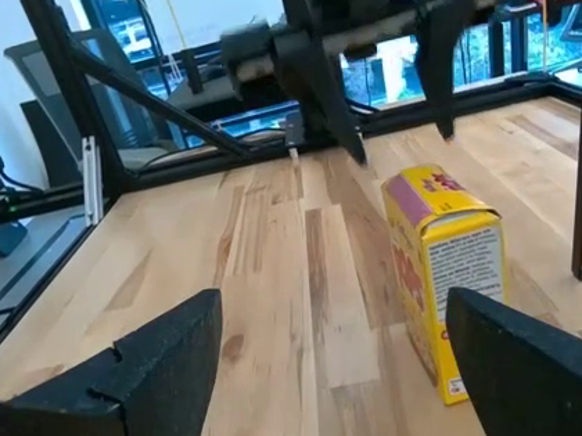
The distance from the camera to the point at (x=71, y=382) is 2.5 in.
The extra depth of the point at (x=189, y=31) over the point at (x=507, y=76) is 100.0 in.
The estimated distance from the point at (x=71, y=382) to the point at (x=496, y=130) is 26.5 in.
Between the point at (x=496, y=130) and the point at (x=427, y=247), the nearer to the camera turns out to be the point at (x=427, y=247).
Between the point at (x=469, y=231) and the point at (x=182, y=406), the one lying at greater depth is the point at (x=469, y=231).
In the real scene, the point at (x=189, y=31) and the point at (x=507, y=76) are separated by 118.1 in, point to point.
